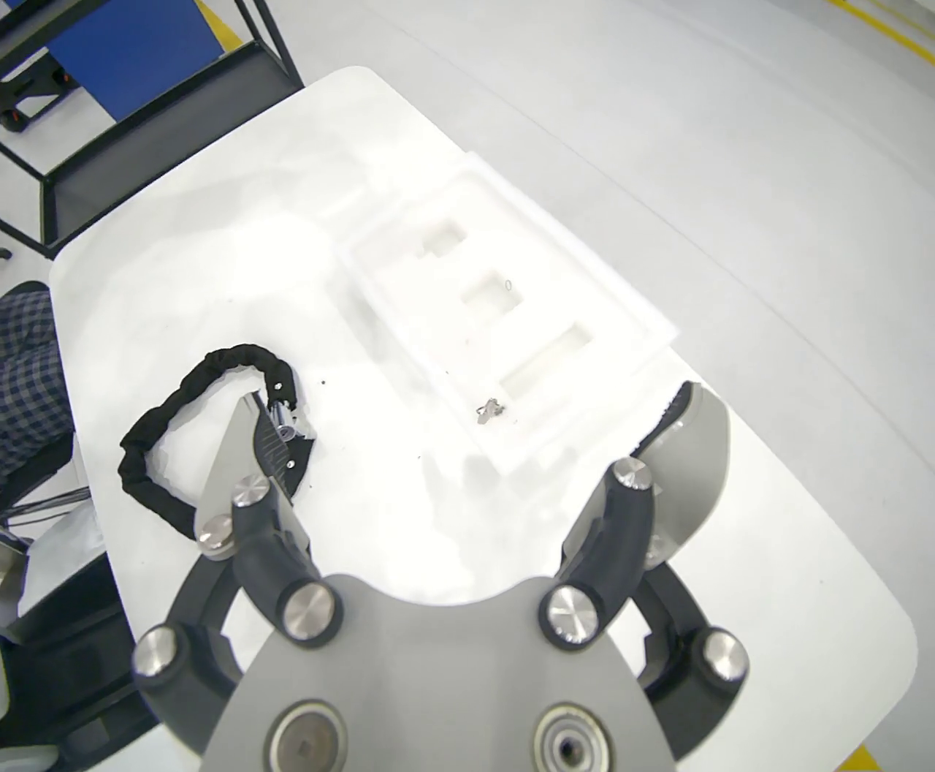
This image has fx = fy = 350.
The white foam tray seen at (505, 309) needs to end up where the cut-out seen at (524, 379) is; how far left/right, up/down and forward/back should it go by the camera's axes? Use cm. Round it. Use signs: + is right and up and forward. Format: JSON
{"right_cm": 1, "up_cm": -7, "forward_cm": -2}

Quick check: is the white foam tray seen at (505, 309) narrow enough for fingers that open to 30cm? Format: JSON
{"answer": true}

